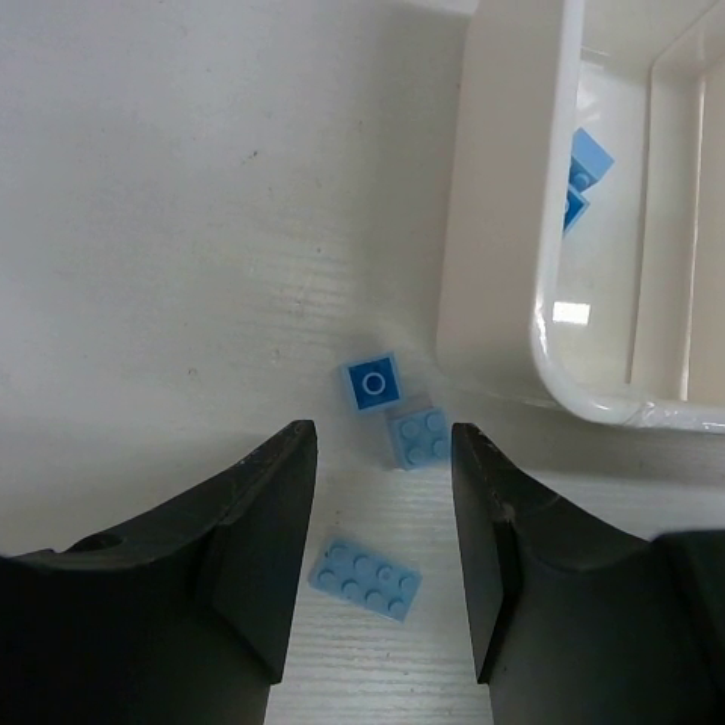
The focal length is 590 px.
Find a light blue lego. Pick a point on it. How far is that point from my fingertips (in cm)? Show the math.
Where the fingertips would meet: pixel (391, 435), depth ≈ 14.9 cm
Light blue lego: pixel (372, 381), depth ≈ 17.7 cm
Forward = object depth - fingertip depth = 17.7 - 14.9 = 2.8 cm
Right of the fingertips ≈ -0.7 cm
Down from the fingertips ≈ -1.3 cm
Distance = √(forward² + right² + down²) = √(2.8² + (-0.7)² + (-1.3)²) = 3.2 cm
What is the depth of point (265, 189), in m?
0.177
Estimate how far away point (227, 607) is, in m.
0.078
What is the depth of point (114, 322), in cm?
16.4
